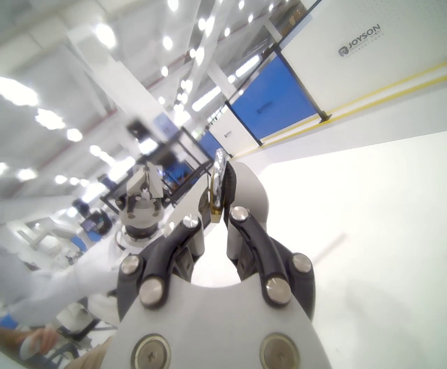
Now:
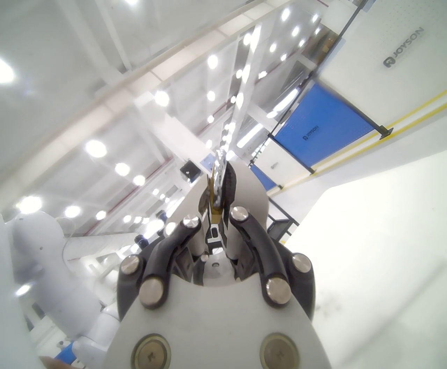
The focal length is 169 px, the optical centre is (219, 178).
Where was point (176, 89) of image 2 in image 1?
[125, 26]
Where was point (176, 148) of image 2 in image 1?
[122, 101]
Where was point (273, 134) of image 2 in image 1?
[230, 102]
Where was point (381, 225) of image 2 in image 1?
[303, 197]
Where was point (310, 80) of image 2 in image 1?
[272, 51]
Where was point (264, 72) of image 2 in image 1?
[228, 30]
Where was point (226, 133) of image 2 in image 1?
[181, 91]
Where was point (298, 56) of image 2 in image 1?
[265, 21]
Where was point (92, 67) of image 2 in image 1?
out of view
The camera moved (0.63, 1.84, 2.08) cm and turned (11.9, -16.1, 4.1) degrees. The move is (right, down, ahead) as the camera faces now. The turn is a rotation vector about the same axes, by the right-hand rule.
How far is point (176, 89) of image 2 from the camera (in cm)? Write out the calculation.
Match in image 1: (125, 26)
Lens distortion: too large to triangulate
Depth by eye ~ 302.0 cm
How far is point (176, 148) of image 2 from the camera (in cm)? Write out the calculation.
Match in image 1: (122, 101)
Lens distortion: small
Corrected for the turn = (122, 101) rotated by (-11.9, 16.1, -4.1) degrees = (178, 150)
Shift in x = 178 - 176 = 2 px, too small to triangulate
Depth by eye ~ 292.4 cm
